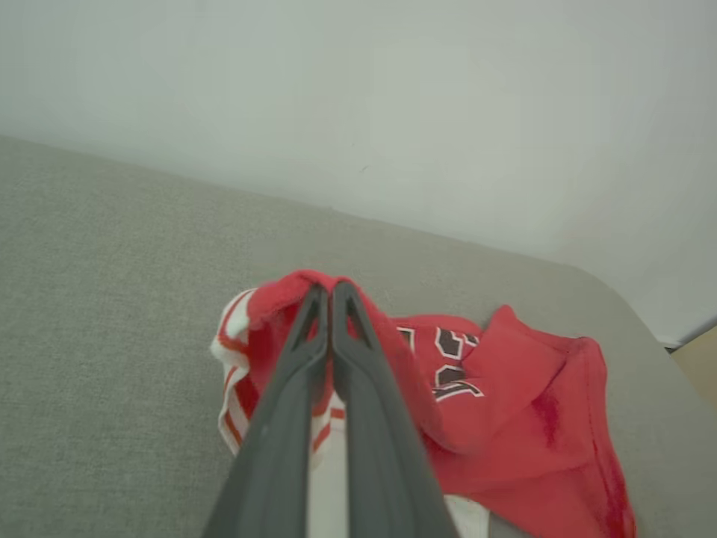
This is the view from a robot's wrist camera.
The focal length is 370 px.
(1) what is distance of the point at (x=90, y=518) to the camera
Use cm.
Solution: 16.3 cm
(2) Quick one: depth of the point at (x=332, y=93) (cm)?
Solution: 53.7 cm
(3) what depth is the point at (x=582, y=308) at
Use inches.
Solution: 20.7 in
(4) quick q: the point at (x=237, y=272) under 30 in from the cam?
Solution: yes
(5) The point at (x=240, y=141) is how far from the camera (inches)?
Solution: 21.8 in
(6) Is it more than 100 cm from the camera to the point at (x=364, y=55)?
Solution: no
